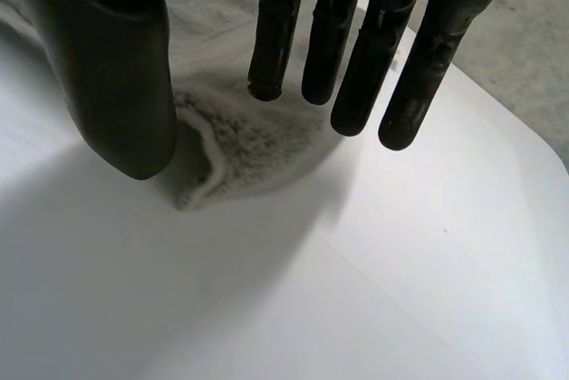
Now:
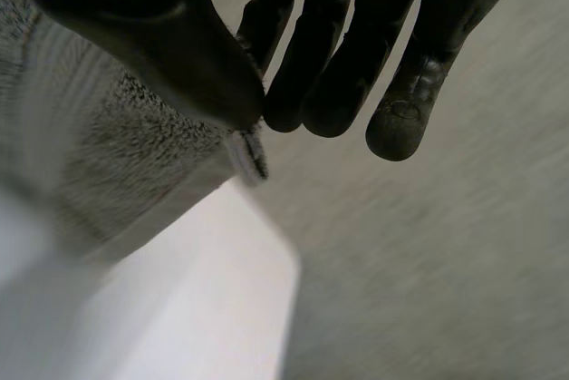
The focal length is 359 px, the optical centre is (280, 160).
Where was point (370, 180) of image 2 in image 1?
out of view
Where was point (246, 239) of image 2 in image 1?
[498, 125]
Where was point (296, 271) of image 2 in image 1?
[560, 164]
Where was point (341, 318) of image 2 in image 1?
out of view
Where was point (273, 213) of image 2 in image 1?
[505, 99]
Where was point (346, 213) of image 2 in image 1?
out of view
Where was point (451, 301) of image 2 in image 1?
out of view
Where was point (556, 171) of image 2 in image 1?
out of view
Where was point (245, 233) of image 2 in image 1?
[493, 118]
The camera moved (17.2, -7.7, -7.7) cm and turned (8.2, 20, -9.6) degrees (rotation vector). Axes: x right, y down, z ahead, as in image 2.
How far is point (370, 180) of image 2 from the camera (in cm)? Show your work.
In image 1: out of view, so can't triangulate
Depth ≈ 71.3 cm
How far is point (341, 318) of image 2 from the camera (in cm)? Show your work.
In image 1: out of view, so can't triangulate
Depth ≈ 81.5 cm
